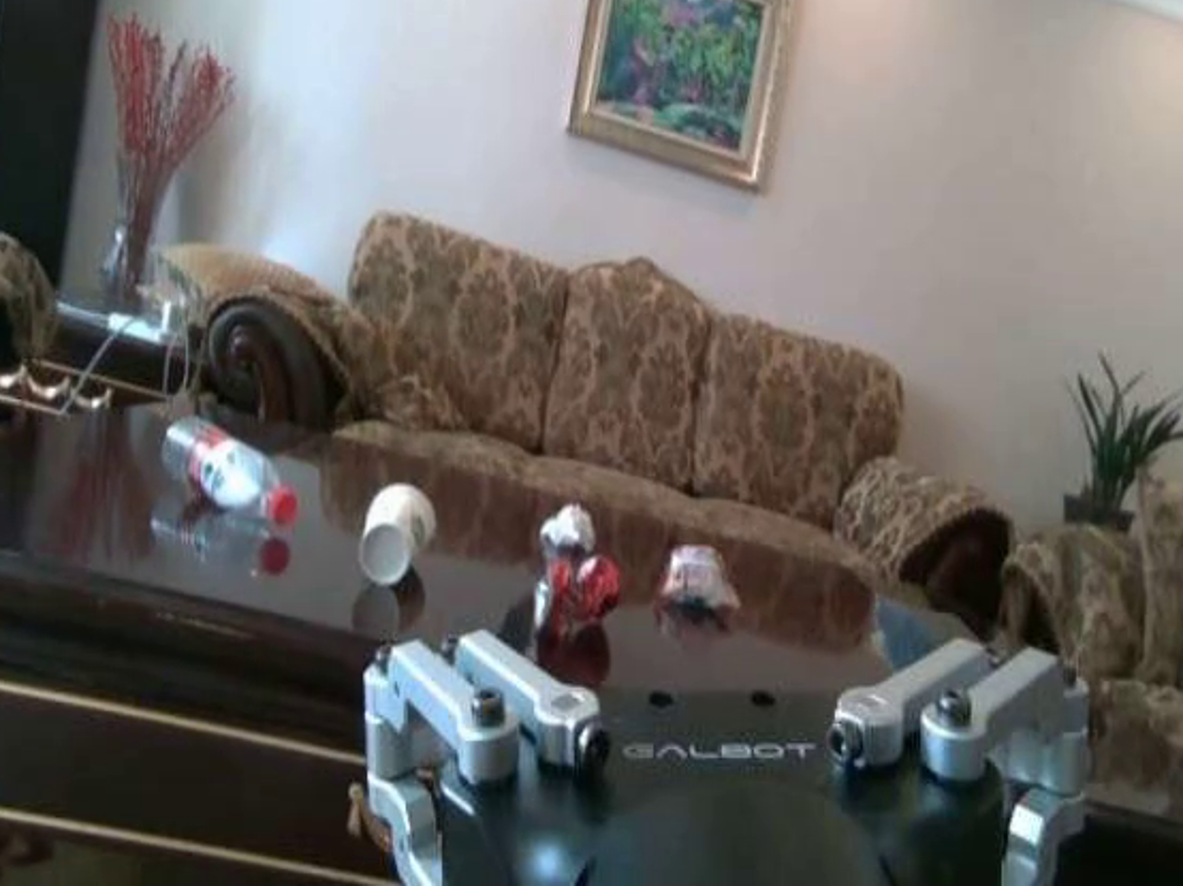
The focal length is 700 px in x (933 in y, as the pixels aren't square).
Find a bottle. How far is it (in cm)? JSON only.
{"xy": [199, 453], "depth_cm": 91.9}
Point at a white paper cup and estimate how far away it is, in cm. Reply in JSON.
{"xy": [400, 524], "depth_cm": 82.4}
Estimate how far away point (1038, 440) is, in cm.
311.7
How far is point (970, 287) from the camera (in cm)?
308.1
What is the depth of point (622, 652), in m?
0.817
